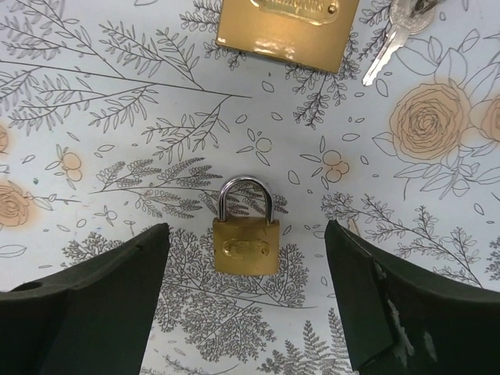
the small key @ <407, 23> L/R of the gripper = right
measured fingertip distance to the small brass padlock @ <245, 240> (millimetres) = 18
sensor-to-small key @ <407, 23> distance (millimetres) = 141
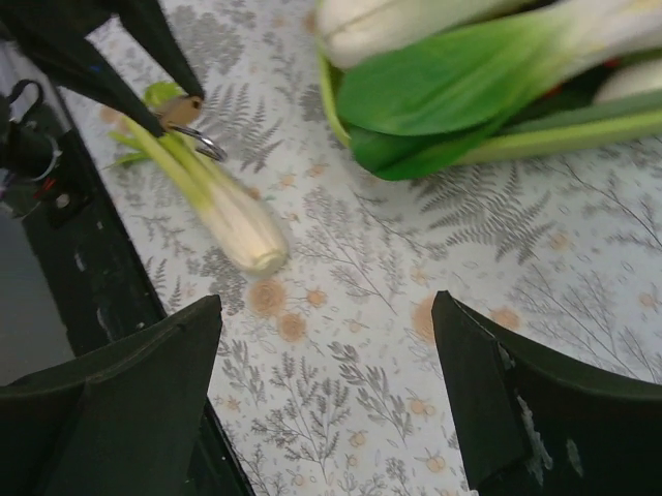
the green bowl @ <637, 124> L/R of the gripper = right
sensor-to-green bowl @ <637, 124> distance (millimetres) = 272
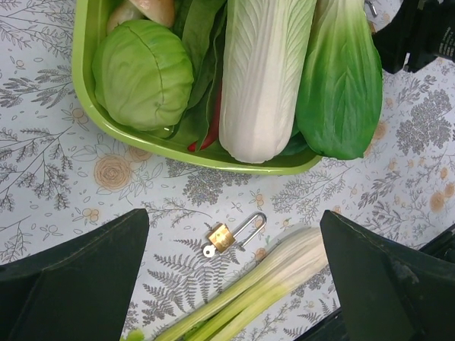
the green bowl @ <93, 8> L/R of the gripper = left
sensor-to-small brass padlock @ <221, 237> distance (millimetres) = 379
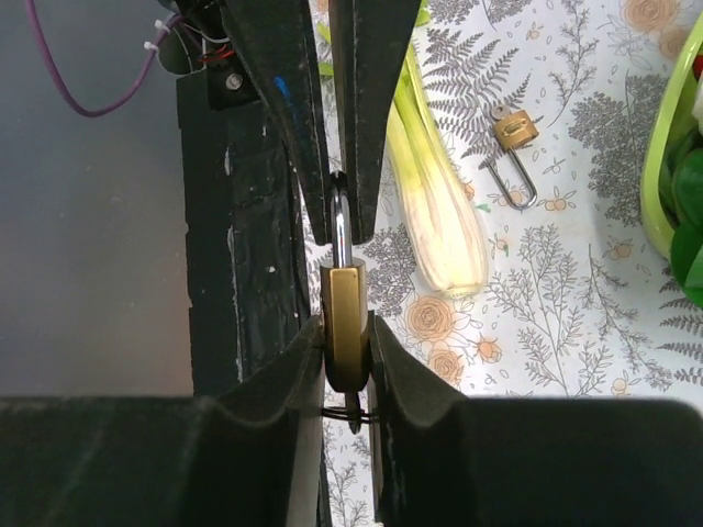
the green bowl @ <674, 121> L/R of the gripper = right
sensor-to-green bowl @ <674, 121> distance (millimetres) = 286
